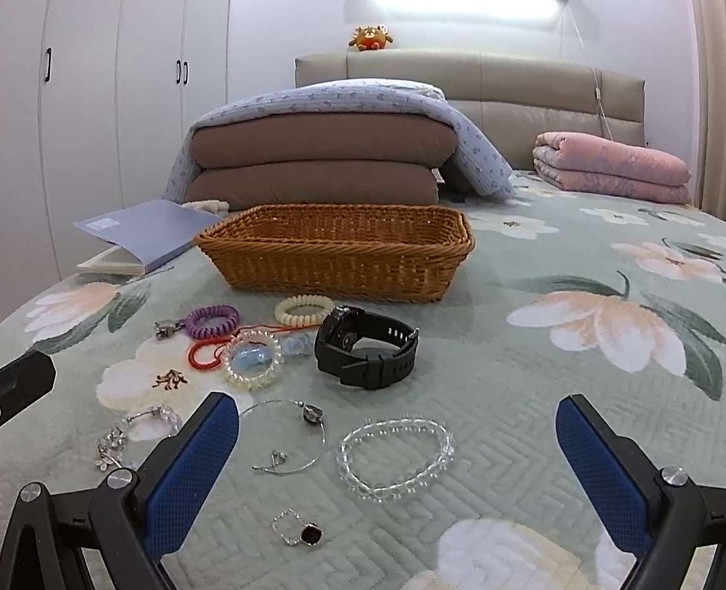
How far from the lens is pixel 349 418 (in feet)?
0.73

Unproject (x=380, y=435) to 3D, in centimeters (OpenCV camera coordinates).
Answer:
(0.9, 8.0, 20.7)

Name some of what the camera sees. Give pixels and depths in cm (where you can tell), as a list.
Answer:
- wicker basket [341, 260]: 34.5 cm
- black watch [368, 346]

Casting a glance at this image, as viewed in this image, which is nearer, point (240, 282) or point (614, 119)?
point (240, 282)

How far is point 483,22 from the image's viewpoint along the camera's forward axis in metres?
1.60

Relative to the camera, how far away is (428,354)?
28.3 centimetres

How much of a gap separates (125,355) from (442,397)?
0.875 feet

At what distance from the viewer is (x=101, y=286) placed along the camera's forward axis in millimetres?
442

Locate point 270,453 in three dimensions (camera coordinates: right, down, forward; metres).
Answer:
(-0.053, 0.088, 0.196)

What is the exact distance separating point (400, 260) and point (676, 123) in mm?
2387

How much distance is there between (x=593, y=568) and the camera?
11.1 cm

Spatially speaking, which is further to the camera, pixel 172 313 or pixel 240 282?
pixel 240 282

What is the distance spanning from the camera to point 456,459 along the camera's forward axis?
18.7cm

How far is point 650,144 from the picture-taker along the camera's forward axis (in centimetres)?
162.3

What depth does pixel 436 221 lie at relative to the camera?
479mm

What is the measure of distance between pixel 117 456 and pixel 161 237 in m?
0.45

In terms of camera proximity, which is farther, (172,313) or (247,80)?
(247,80)

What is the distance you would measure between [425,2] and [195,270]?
2.01 metres
